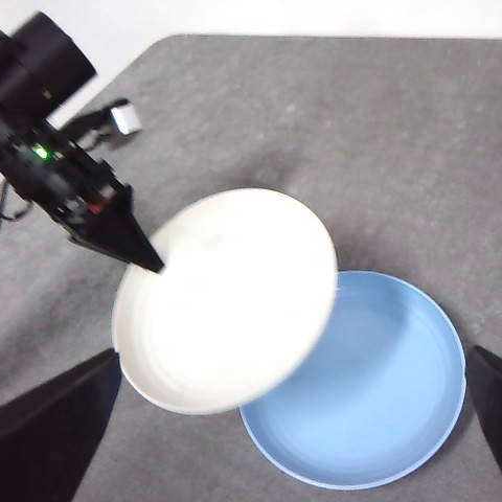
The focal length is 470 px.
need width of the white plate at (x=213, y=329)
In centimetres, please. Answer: 19.7cm
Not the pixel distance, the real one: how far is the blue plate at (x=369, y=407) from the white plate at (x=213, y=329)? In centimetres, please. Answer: 14.9cm
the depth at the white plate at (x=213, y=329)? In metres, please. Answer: 0.396m
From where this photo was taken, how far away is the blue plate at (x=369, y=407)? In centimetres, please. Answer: 40.7cm
